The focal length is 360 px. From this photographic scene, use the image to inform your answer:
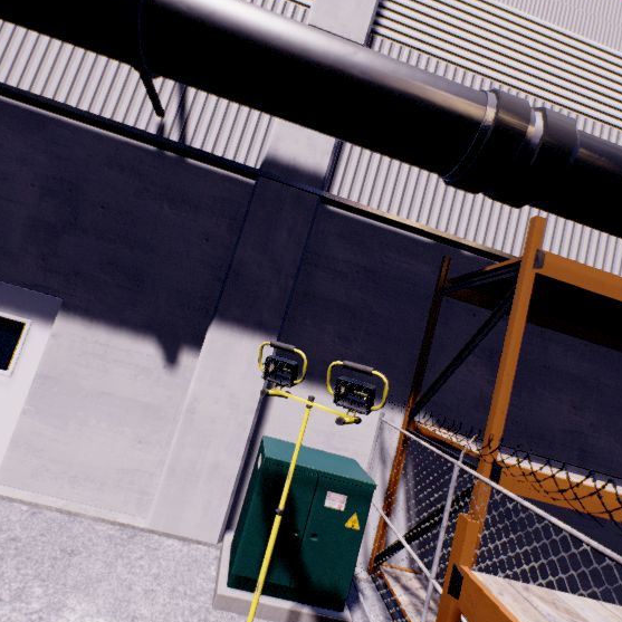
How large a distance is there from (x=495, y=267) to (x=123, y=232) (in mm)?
4995

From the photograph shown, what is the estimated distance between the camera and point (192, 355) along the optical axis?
500cm

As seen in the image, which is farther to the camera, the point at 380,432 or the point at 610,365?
the point at 610,365

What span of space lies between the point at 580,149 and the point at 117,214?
606 centimetres

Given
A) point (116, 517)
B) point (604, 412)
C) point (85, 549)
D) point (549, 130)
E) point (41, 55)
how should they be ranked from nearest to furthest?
point (85, 549) → point (549, 130) → point (116, 517) → point (41, 55) → point (604, 412)

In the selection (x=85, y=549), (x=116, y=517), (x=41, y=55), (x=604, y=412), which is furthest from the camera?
(x=604, y=412)

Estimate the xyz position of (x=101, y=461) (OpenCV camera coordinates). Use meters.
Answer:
(-2.81, 2.02, 4.69)

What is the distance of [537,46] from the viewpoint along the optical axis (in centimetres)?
640

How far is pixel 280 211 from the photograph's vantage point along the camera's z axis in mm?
5168

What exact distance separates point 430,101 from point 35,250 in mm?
5442

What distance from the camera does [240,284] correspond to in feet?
16.3

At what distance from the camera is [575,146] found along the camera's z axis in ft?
14.5

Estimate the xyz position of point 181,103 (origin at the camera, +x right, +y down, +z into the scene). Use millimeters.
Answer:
(-1951, -3115, 5271)

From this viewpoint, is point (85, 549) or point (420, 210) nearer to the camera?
point (85, 549)

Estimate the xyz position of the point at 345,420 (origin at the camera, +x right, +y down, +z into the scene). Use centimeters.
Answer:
(26, 85, 279)

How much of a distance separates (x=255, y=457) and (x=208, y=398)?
1.10 meters

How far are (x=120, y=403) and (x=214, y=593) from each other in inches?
101

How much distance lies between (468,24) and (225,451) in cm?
796

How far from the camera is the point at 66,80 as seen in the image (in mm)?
5022

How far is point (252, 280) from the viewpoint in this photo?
502 cm

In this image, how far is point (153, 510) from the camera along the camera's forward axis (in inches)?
179

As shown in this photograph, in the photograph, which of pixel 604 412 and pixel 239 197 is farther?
pixel 604 412

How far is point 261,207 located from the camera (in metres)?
5.13
